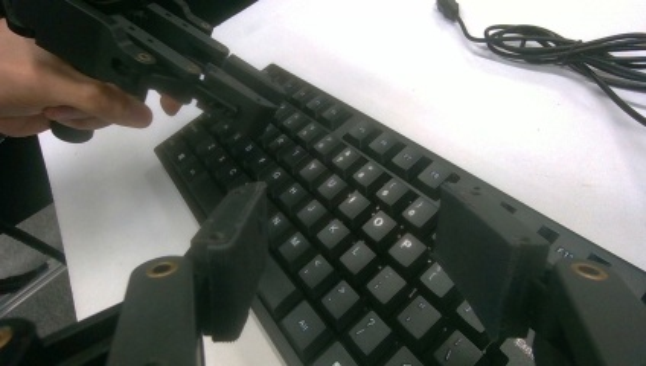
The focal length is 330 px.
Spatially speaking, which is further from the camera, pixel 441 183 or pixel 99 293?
pixel 99 293

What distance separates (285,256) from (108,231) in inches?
6.35

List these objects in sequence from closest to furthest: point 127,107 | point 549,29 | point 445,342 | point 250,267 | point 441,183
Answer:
point 250,267
point 445,342
point 441,183
point 127,107
point 549,29

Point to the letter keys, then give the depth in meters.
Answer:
(335, 189), 0.187 meters

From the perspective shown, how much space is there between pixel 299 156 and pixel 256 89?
0.049 meters

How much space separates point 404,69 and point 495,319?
239 millimetres

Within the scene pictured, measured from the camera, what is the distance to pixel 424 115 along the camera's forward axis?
23.6 centimetres

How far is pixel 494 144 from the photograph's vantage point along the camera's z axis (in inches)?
8.05

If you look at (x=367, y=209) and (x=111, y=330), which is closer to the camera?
(x=111, y=330)

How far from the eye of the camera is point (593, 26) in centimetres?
24.5

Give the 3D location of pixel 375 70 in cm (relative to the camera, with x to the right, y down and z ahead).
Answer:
(4.5, -9.6, 28.3)

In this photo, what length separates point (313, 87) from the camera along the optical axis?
0.256 metres

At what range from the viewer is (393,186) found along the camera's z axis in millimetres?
177

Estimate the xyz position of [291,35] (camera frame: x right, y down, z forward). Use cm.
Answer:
(-3.4, -16.1, 36.3)

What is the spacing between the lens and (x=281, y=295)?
15.9cm

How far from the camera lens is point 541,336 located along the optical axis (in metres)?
0.066

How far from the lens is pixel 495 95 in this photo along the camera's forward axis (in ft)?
0.751

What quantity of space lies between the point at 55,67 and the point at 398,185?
0.652 ft
